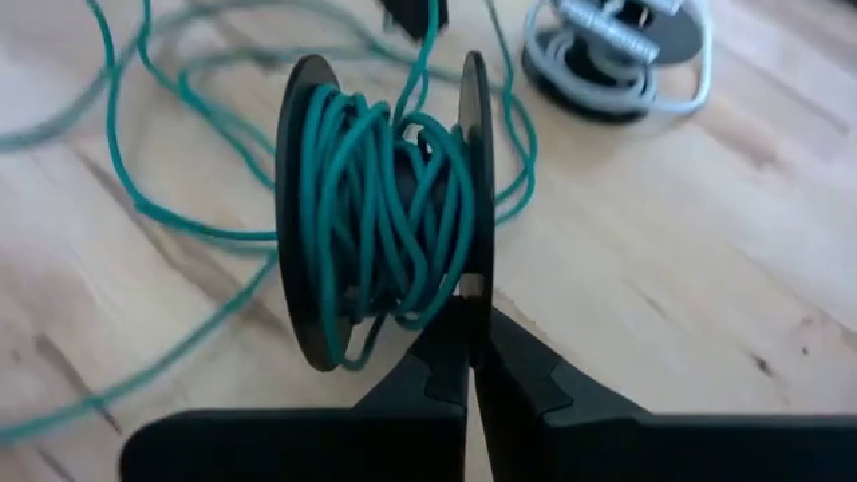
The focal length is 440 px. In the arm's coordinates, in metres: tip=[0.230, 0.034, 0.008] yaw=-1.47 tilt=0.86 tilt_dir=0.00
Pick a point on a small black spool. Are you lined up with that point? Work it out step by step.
Small black spool: at (382, 201)
Spot straight below the gripper: (472, 317)
Offset right in the image ~ -0.023 m
Offset up in the image ~ 0.016 m
Image right, in the arm's axes = (cos(yaw), sin(yaw)) = (cos(-1.47), sin(-1.47)) = (0.101, -0.995)
Image up, in the arm's axes = (-sin(yaw), cos(yaw)) = (0.995, 0.101)
Move = offset right * image right + offset up * image up = -0.023 * (0.101, -0.995) + 0.016 * (0.995, 0.101) = (0.014, 0.025) m
Goal = tip + move = (0.230, 0.034) + (0.014, 0.025) = (0.244, 0.059) m
Distance to move = sqrt(0.014**2 + 0.025**2) = 0.029 m
Lined up (within 0.02 m)? 0.029 >= 0.02, so no
